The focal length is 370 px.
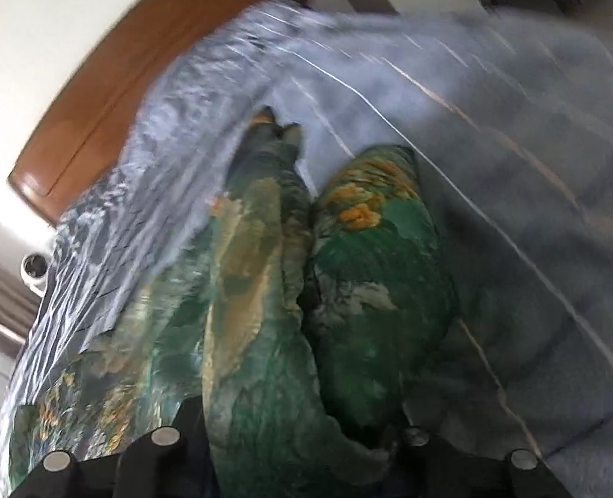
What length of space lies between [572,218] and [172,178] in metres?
0.813

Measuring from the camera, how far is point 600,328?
110mm

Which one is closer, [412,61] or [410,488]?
[410,488]

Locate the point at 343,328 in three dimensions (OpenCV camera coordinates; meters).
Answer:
(0.008, 0.018, 0.081)

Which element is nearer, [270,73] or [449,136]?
[449,136]

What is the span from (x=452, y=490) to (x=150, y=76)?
1.739 m

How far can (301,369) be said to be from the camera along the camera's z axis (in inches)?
2.81

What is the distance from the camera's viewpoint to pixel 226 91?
1097 millimetres

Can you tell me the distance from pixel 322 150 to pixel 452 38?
17.9 cm

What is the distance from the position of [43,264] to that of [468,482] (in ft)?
7.910

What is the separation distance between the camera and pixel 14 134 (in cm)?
147.4

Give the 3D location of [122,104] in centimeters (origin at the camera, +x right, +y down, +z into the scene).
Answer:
(-82.8, -67.0, 145.2)

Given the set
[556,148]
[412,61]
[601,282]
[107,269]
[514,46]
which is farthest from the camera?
[107,269]

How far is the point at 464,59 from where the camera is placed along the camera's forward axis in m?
0.269

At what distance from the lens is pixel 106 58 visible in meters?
1.345

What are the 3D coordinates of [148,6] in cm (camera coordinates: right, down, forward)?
(-67.4, -108.0, 126.7)

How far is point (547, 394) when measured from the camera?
11.0 centimetres

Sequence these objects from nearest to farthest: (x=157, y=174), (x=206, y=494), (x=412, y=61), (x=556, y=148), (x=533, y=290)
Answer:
1. (x=206, y=494)
2. (x=533, y=290)
3. (x=556, y=148)
4. (x=412, y=61)
5. (x=157, y=174)

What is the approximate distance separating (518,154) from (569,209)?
0.056 metres

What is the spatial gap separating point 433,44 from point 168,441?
39.3 centimetres

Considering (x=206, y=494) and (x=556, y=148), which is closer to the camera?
(x=206, y=494)

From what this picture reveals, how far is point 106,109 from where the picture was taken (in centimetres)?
145.5

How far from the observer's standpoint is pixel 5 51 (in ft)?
3.961
